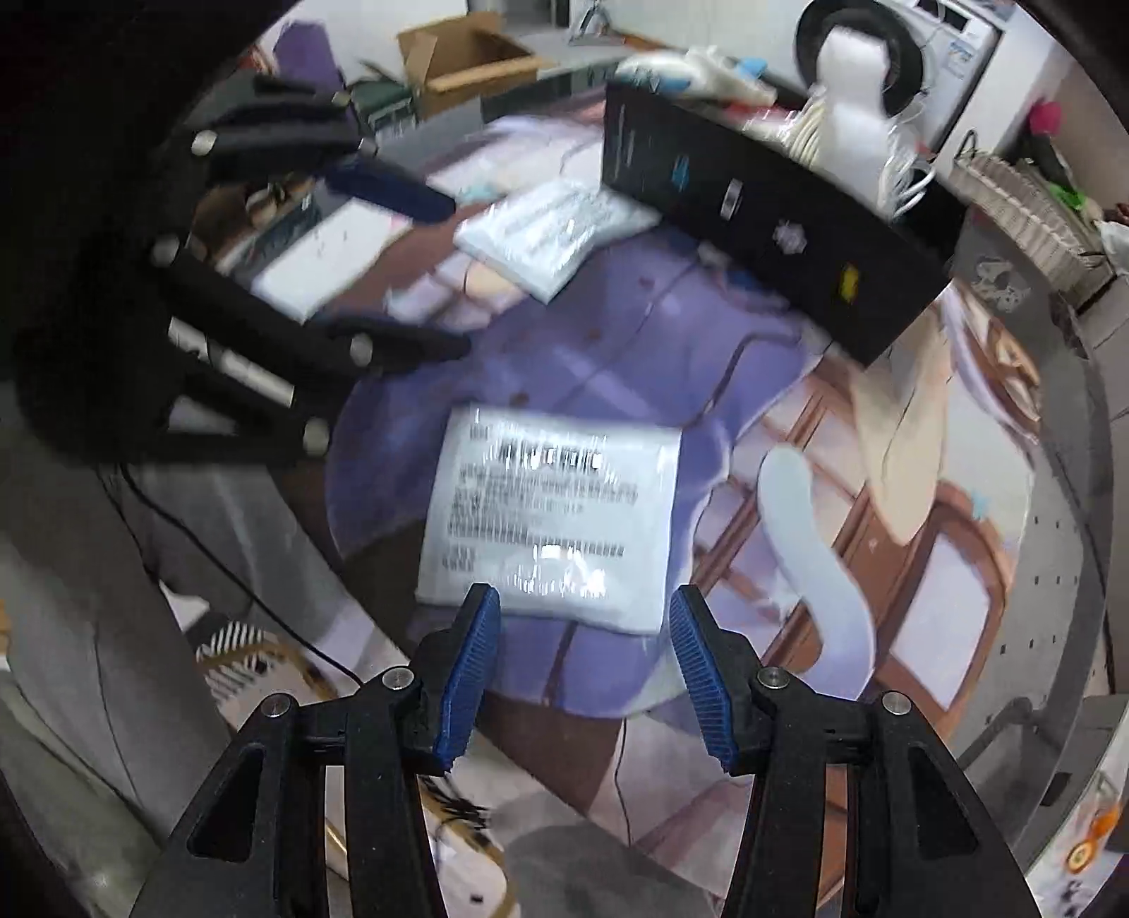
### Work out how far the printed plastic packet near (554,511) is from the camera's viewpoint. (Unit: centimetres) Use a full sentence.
The printed plastic packet near (554,511) is at a depth of 14.5 centimeters.

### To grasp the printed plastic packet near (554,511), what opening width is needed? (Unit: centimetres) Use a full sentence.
Edge to edge, the printed plastic packet near (554,511) spans 8.4 centimeters.

